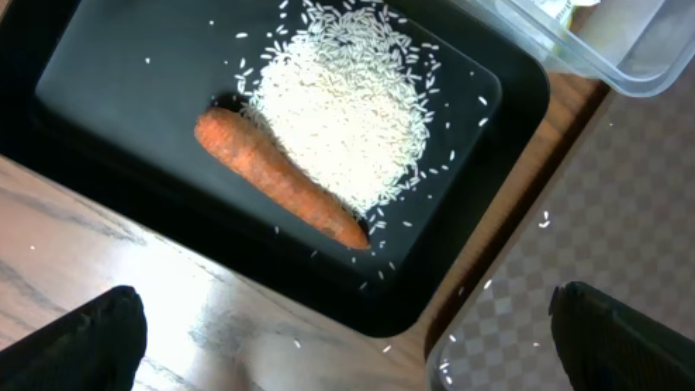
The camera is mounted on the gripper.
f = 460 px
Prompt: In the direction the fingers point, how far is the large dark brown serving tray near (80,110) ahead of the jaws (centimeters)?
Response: ~17.9 cm

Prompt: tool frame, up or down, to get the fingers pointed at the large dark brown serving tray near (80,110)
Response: down

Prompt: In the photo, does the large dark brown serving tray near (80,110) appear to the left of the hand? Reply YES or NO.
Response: YES

